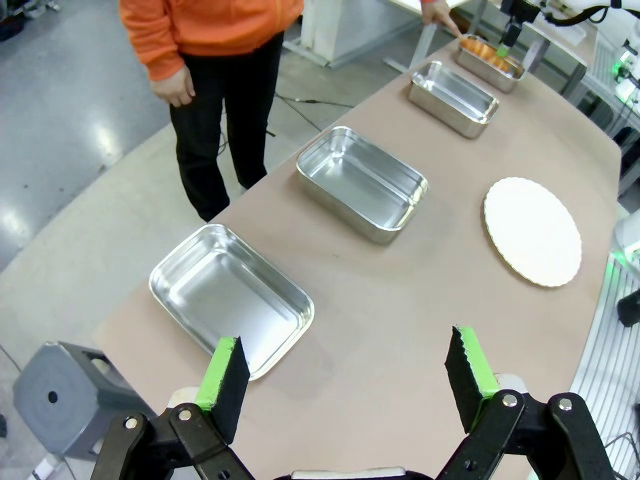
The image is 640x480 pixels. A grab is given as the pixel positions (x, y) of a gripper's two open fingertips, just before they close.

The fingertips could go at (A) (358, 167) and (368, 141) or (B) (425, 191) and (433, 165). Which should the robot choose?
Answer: A

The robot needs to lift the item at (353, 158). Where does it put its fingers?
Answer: [[395, 203], [423, 224]]

